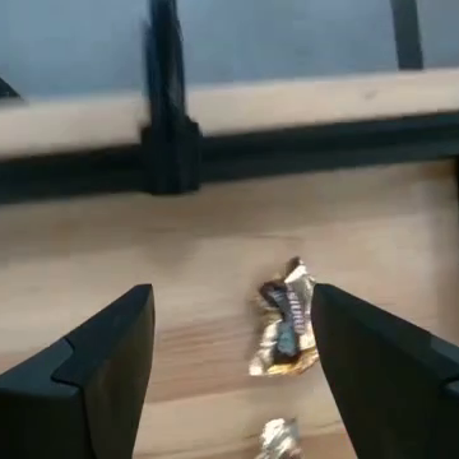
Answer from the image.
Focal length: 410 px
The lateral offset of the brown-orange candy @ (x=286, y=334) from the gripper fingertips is three centimetres right.
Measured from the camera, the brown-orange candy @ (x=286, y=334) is nineteen centimetres away.
